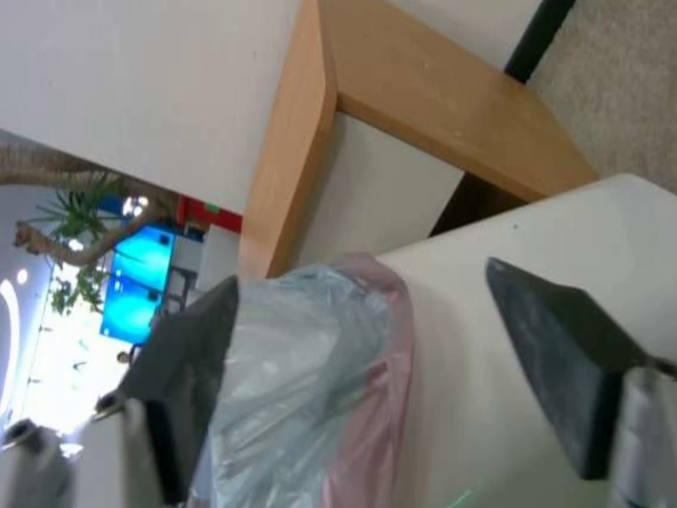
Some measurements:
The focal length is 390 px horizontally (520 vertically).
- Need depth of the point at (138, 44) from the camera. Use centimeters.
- The point at (138, 44) sits about 64.2 centimeters away.
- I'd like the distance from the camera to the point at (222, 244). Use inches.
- It's 46.4 inches away.
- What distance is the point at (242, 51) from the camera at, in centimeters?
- Estimated at 66.9 centimeters.
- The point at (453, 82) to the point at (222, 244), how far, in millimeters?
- Roughly 843 millimeters.
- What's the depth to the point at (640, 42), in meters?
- About 0.562 meters from the camera.
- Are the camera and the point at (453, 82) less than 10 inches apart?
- no
